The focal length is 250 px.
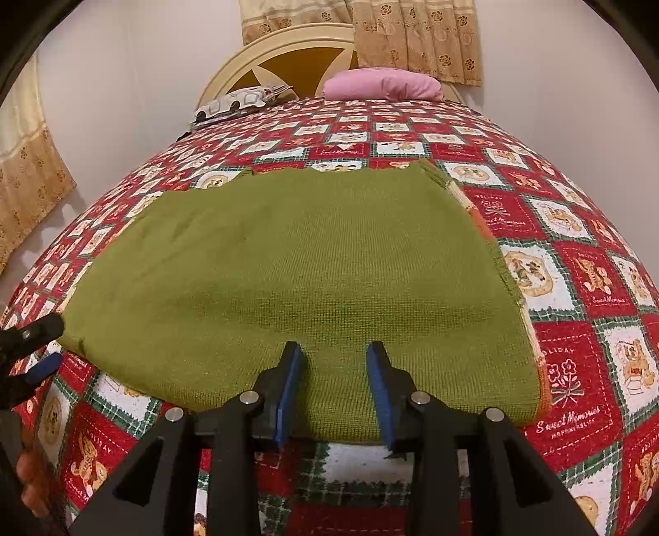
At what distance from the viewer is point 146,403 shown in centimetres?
10.6

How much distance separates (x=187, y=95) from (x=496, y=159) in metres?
1.918

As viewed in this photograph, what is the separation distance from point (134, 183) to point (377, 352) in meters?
0.804

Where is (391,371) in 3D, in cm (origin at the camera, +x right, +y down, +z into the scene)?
(2.2, 3.2, 8.8)

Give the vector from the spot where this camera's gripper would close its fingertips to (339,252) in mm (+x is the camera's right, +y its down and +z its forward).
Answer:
(4, -55, 27)

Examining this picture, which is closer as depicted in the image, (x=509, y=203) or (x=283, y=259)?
(x=283, y=259)

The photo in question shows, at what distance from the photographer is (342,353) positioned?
0.375ft

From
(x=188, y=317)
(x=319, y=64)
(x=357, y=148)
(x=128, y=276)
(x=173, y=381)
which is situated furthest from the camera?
(x=319, y=64)

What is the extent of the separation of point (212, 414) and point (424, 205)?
0.192 meters

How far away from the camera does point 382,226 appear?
0.560 feet

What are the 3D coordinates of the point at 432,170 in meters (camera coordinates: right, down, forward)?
(0.101, -0.112, 0.221)

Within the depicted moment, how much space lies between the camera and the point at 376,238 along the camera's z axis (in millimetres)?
162

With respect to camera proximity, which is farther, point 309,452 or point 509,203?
point 509,203

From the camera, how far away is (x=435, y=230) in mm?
159

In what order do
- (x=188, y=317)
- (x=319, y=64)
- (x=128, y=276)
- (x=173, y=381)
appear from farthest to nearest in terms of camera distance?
1. (x=319, y=64)
2. (x=128, y=276)
3. (x=188, y=317)
4. (x=173, y=381)

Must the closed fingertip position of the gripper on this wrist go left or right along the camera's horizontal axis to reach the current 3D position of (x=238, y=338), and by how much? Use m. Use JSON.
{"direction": "left", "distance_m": 0.049}

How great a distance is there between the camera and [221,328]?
130 millimetres

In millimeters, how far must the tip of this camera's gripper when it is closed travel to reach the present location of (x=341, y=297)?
30

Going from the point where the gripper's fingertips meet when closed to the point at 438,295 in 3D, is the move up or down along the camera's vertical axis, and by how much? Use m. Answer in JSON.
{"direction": "up", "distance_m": 0.030}

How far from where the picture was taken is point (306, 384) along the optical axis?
106 millimetres

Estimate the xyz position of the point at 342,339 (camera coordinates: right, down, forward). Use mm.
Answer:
(6, 27, 119)

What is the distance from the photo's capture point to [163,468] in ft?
0.129

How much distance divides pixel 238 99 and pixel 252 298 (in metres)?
1.350

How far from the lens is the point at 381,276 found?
137 mm

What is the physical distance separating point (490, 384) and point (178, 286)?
185 millimetres

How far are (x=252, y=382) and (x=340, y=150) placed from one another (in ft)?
1.120

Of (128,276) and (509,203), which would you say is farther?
(509,203)
